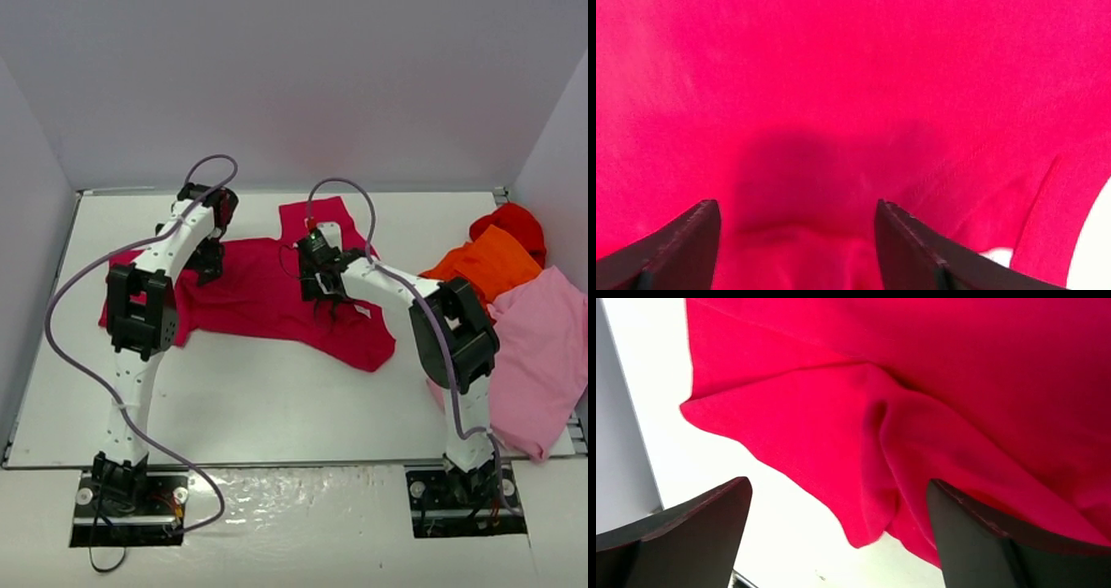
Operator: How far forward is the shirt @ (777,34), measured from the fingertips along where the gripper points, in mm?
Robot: It's 55 millimetres.
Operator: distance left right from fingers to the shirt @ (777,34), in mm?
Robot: 7 millimetres left to line up with the shirt @ (777,34).
